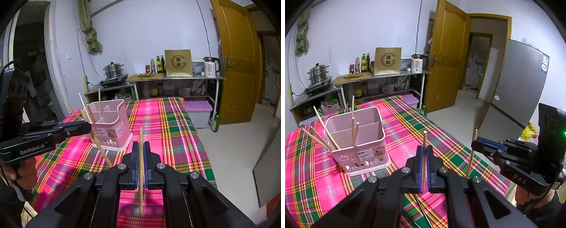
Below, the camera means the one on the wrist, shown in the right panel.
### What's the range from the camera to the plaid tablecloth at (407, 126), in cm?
Around 42.6 centimetres.

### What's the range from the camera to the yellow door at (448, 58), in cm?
Around 143.3 centimetres.

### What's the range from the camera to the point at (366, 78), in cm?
Around 90.2 centimetres.

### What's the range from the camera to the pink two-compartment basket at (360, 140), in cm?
Around 23.4 centimetres.

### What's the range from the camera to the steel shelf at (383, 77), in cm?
Around 99.4 centimetres.

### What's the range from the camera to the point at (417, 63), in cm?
Around 115.0 centimetres.

